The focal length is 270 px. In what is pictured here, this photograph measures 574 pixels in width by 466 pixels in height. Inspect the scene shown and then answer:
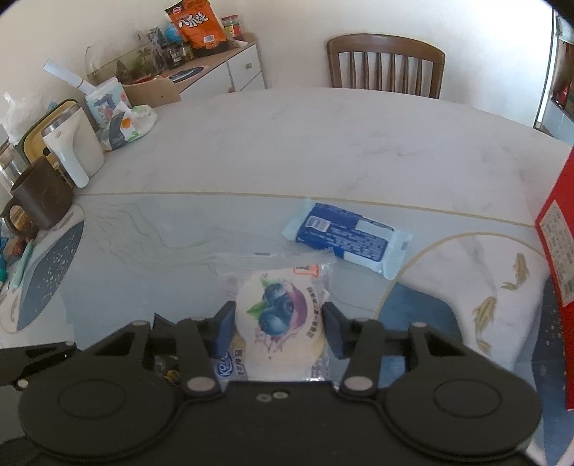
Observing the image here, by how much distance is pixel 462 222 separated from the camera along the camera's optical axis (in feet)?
0.70

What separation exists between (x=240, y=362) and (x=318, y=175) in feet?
0.71

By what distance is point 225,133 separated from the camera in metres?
0.37

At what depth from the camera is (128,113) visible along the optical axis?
1.375 feet

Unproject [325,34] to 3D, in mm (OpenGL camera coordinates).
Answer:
(171, 821, -794)

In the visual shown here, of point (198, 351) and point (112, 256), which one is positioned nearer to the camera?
point (198, 351)

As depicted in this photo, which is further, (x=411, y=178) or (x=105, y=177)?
(x=105, y=177)

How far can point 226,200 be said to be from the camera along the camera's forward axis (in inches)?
10.92

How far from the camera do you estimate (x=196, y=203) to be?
0.28 metres

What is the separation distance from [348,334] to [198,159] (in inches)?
12.64

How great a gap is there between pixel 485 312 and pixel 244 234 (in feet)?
0.73

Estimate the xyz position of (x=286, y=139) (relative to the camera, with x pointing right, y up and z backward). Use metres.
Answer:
(0.006, 0.140, -0.335)

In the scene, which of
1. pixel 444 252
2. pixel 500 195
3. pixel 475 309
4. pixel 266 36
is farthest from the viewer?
pixel 266 36

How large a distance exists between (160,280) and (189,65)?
2.683 feet

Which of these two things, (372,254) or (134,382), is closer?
(134,382)

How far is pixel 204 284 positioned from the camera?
0.713ft

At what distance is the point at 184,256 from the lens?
0.24 m

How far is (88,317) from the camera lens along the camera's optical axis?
211 mm

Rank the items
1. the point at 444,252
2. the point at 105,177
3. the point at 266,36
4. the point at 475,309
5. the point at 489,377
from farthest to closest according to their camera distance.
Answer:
the point at 266,36 > the point at 105,177 > the point at 444,252 > the point at 475,309 > the point at 489,377

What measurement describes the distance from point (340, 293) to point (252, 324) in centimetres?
9.0

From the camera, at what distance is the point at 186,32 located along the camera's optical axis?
0.70 metres

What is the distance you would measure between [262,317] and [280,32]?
1130 mm

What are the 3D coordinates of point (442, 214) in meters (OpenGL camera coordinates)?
(0.155, 0.029, -0.223)
